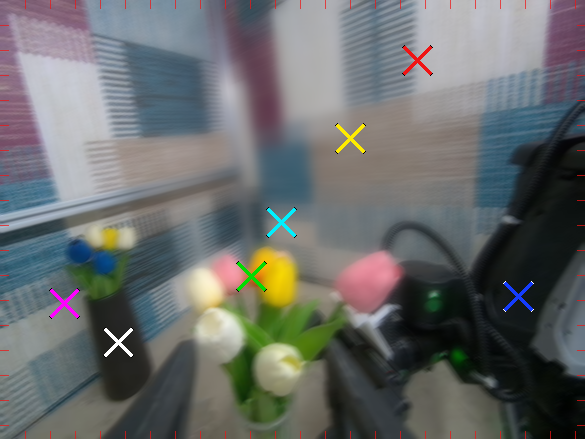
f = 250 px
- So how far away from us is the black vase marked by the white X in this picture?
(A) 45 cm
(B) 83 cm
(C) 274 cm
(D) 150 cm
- (A)
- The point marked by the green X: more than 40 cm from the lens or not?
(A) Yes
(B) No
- (B)
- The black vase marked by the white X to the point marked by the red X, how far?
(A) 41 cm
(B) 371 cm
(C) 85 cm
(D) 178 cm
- (C)
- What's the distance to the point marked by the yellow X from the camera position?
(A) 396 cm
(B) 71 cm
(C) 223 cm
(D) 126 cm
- (B)
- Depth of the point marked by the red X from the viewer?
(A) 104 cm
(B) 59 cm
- (B)
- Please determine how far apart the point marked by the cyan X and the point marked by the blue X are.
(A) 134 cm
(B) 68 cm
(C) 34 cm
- (B)
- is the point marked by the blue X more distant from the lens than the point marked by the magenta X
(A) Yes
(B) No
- (B)
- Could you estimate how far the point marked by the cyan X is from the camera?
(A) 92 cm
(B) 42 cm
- (A)
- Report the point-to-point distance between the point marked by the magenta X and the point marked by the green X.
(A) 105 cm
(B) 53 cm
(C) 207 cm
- (B)
